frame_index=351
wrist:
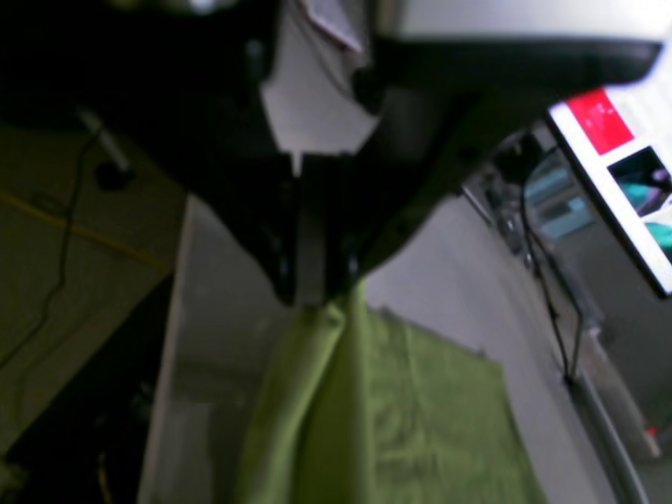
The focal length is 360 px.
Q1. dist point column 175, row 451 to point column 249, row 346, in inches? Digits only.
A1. 1.9

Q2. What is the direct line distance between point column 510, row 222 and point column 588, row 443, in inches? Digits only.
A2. 21.1

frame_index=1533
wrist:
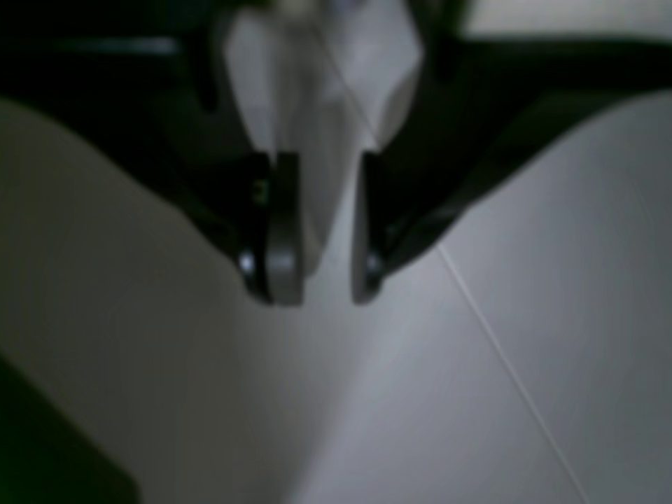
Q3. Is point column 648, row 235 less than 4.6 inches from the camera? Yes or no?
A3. No

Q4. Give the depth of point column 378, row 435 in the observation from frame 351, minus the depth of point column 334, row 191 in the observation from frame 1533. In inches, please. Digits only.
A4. 3.0

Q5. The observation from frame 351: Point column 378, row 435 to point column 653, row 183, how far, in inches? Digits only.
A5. 25.6

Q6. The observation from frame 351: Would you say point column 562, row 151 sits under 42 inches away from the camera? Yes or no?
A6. Yes

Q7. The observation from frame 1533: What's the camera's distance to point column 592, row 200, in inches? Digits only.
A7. 7.5

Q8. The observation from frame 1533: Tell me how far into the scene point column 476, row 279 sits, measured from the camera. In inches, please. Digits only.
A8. 5.9

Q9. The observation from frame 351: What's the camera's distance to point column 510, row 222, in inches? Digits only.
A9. 37.1

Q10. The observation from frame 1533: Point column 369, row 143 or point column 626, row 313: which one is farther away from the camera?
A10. point column 626, row 313

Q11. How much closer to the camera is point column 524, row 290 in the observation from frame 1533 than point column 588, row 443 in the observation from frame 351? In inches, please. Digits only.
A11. 14.9

